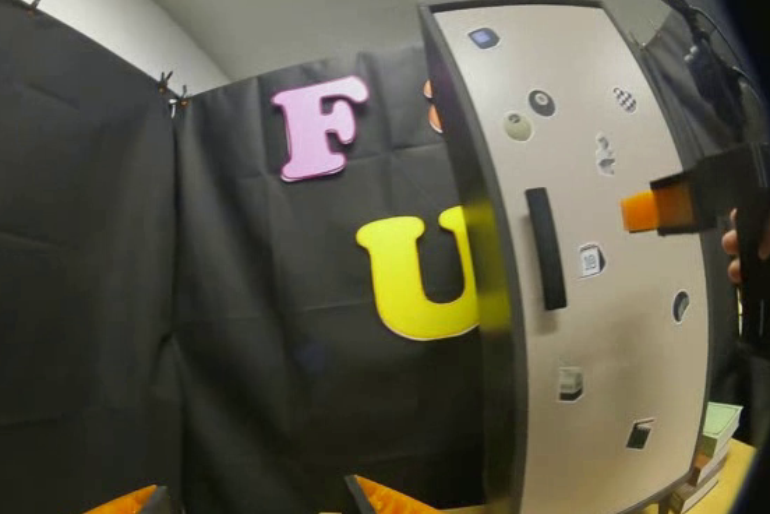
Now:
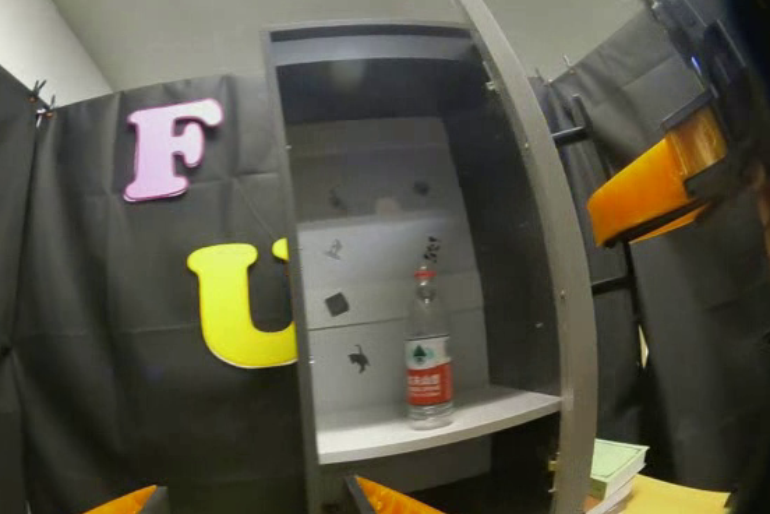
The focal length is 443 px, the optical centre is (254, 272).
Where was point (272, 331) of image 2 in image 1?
[446, 302]
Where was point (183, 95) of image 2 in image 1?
[321, 75]
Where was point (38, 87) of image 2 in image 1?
[165, 77]
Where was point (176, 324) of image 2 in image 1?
[349, 300]
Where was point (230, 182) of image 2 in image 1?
[387, 156]
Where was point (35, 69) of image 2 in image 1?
[156, 61]
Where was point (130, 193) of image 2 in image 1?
[287, 173]
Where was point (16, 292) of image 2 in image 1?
[173, 278]
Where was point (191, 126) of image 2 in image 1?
[339, 104]
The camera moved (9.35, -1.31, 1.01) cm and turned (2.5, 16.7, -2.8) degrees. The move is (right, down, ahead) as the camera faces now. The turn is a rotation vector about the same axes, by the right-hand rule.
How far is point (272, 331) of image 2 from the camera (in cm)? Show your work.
In image 1: (446, 302)
Lens distortion: too large to triangulate
Depth ≈ 96.2 cm
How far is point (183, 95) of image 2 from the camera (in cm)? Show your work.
In image 1: (321, 75)
Lens distortion: too large to triangulate
Depth ≈ 127.9 cm
